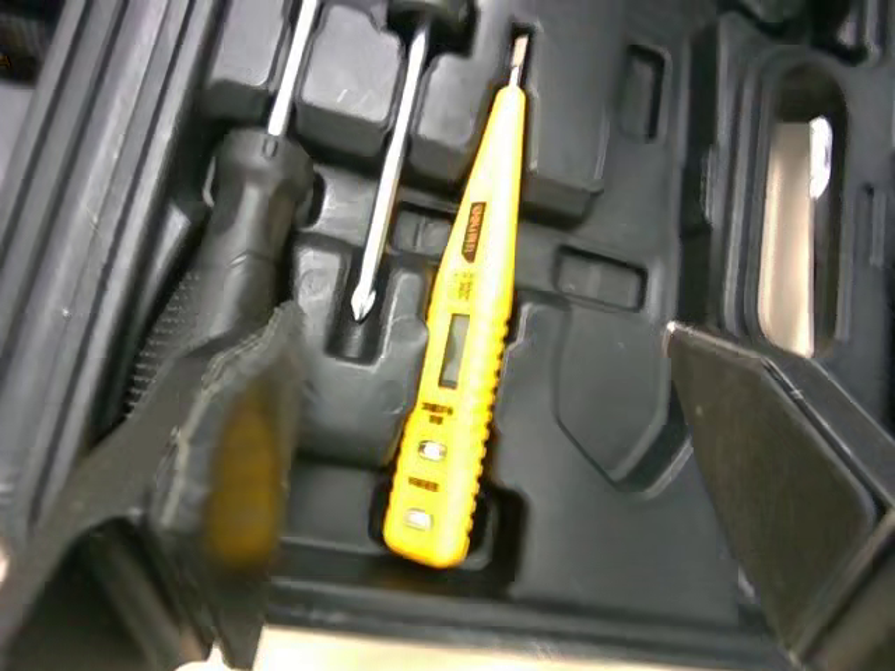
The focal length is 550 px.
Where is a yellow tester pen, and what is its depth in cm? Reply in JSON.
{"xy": [430, 510], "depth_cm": 11.4}
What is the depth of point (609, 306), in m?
0.136
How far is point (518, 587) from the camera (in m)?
0.114
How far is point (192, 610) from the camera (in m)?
0.060
